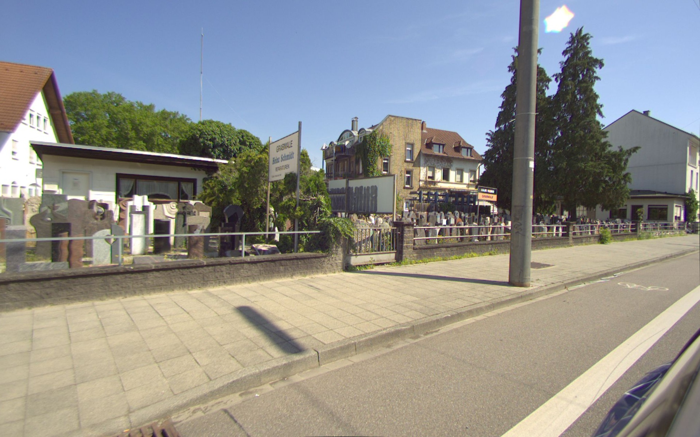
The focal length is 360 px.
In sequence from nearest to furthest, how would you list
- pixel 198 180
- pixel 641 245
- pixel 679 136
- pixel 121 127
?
pixel 198 180 → pixel 641 245 → pixel 679 136 → pixel 121 127

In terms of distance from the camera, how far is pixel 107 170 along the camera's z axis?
46.7 feet

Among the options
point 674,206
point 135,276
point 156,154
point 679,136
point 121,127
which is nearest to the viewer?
point 135,276

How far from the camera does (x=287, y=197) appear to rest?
26.5 ft

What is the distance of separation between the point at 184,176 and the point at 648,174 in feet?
161

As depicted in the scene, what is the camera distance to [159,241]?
7.58 m

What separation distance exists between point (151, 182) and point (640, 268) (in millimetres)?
17740

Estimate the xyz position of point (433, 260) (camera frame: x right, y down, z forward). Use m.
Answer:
(2.32, 1.18, 9.53)

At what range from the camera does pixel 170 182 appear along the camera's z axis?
51.7 feet

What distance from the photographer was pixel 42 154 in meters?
13.1

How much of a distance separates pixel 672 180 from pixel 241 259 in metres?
51.0

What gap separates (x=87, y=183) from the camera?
13872 mm

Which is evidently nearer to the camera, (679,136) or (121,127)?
(679,136)

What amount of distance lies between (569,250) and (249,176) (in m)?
11.9

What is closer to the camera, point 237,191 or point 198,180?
point 237,191

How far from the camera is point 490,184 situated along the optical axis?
111 feet

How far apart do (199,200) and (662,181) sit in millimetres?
48880

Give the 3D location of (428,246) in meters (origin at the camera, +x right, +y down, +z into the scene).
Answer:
(2.22, 0.81, 9.59)

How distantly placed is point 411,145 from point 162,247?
126 feet

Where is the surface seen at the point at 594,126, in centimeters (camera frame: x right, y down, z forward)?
(1806, -612, 2618)

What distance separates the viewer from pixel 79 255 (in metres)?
7.92

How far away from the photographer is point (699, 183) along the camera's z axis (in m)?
41.9

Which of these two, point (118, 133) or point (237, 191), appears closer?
point (237, 191)
